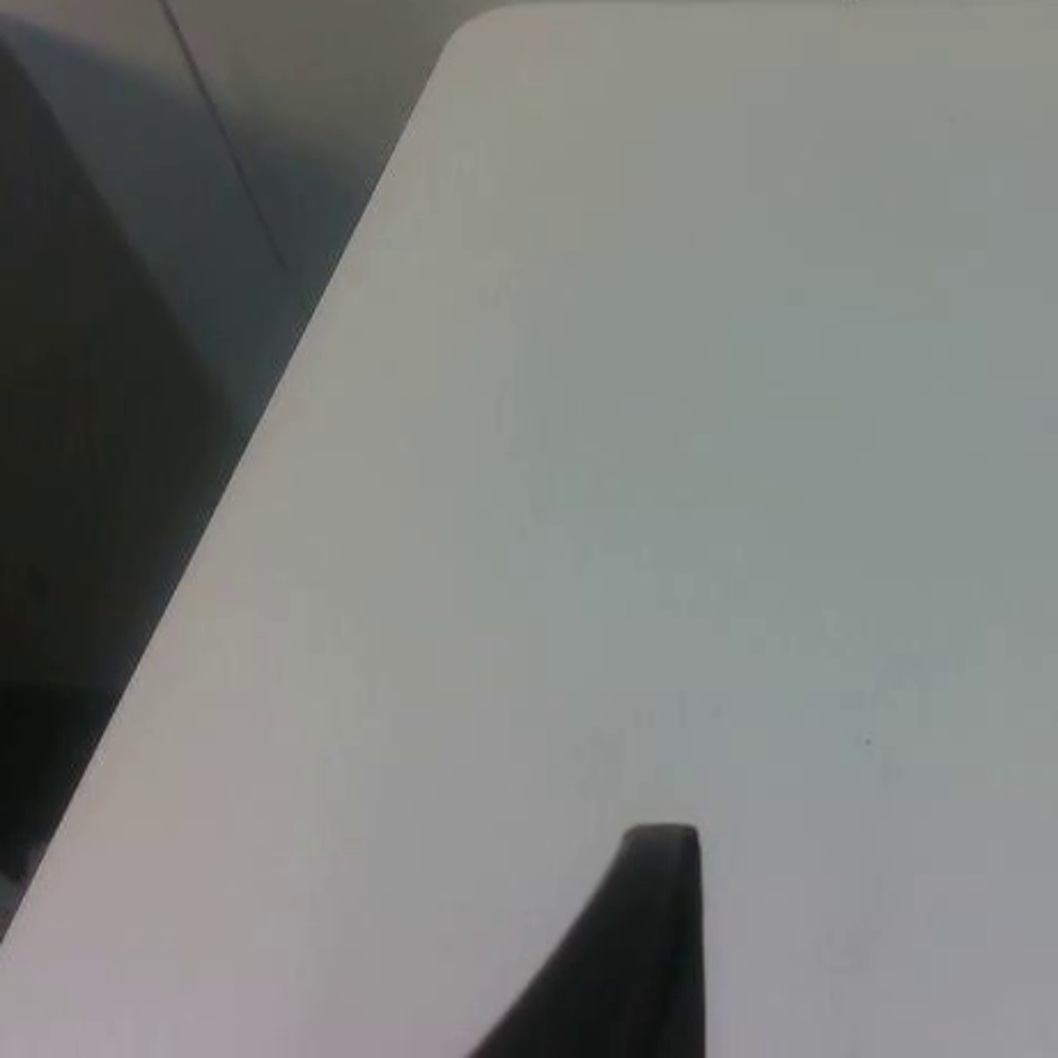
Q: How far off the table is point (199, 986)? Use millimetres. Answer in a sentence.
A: Its height is 0 mm.
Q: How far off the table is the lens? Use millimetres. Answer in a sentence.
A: It's 395 mm up.
